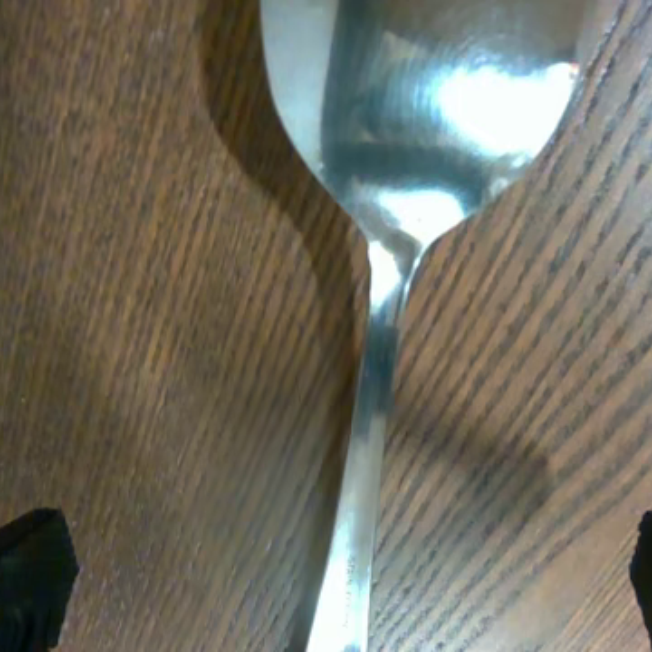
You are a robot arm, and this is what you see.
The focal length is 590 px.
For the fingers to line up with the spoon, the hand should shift 0.4 in to the right.
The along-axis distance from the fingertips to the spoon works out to 0.7 in.
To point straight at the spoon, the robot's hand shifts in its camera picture up.
